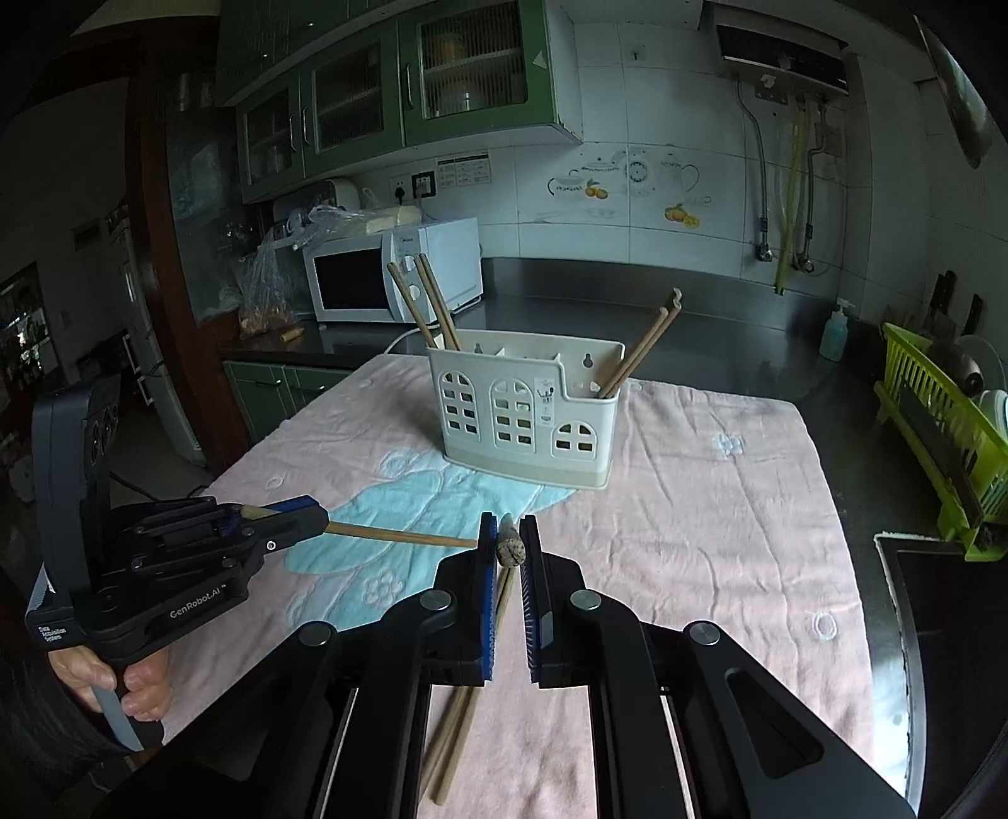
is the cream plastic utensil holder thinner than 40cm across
yes

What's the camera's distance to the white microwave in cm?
95.7

